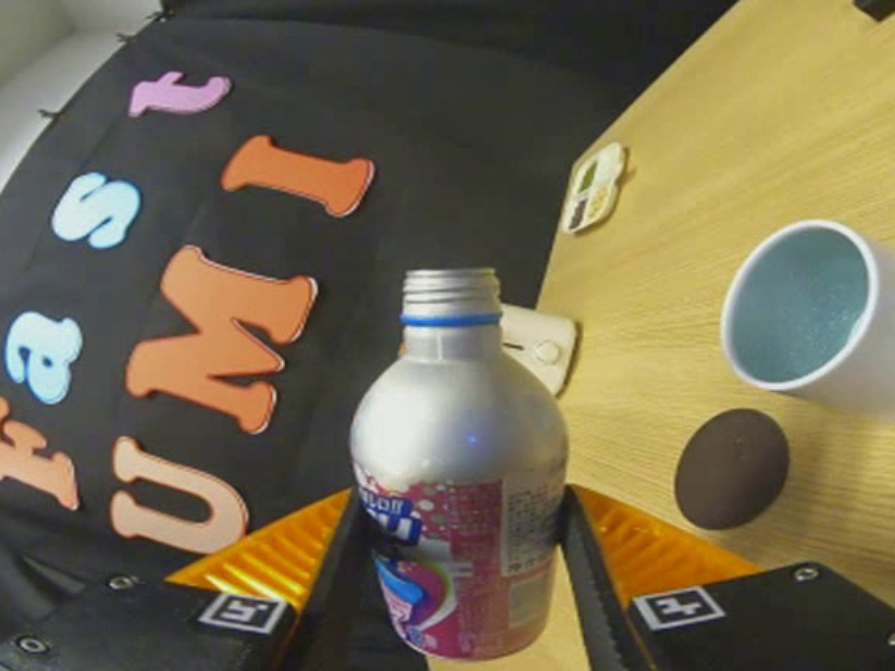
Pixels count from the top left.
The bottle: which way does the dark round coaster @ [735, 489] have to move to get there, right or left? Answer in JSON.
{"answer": "left"}

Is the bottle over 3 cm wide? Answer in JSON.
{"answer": true}

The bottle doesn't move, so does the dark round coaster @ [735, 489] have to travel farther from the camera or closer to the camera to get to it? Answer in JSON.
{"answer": "closer"}

